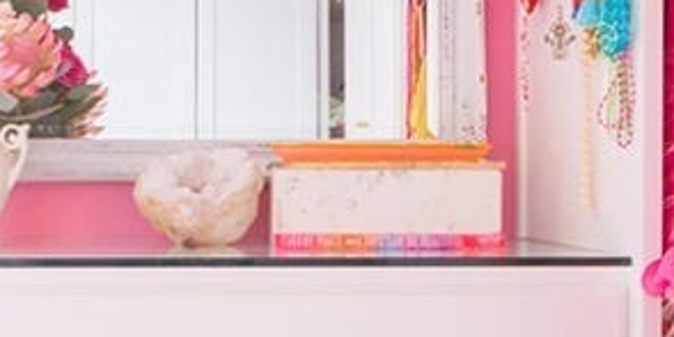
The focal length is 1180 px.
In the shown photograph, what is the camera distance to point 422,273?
130 centimetres

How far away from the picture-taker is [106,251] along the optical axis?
1.45 meters

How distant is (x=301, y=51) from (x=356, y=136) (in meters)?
0.15

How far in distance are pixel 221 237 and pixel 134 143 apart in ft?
0.83

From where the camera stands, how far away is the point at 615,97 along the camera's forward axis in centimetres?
139

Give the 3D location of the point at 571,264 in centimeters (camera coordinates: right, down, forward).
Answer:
(26, 11, 134)

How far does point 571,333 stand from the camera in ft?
4.32

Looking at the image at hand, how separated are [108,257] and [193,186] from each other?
325 millimetres

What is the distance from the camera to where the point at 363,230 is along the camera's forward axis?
4.78 ft

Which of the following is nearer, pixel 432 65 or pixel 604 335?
pixel 604 335

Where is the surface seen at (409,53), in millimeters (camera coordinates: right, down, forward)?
(110, -175, 1820)

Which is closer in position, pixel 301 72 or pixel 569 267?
pixel 569 267

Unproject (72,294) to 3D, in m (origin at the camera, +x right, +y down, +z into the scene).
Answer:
(-0.29, 0.14, 1.26)

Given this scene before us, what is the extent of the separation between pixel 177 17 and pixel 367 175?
46 cm

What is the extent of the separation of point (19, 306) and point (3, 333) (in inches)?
1.3

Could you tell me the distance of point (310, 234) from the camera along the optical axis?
4.77ft

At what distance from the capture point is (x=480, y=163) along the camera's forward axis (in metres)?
1.49

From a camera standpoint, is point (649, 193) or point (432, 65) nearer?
point (649, 193)

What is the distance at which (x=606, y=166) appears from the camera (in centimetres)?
145

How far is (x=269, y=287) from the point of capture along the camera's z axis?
4.22 feet

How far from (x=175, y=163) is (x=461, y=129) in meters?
0.46
